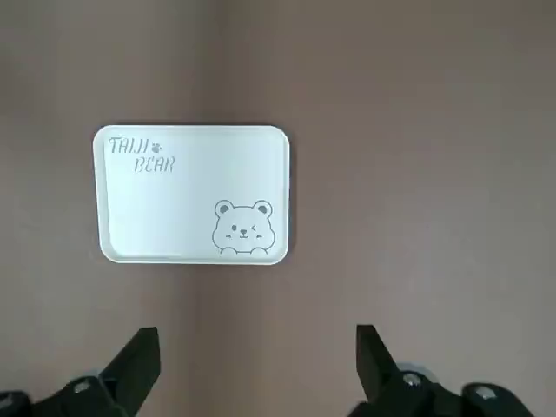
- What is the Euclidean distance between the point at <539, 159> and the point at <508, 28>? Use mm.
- Estimated: 206mm.
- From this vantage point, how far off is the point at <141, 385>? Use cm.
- The point at <141, 385> sits about 12.2cm away.
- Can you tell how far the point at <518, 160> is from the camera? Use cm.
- Roughly 53.0cm.
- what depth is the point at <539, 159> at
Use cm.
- Estimated at 52.9cm.
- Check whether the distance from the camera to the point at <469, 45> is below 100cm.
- Yes.
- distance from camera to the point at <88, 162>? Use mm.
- Its depth is about 540mm.
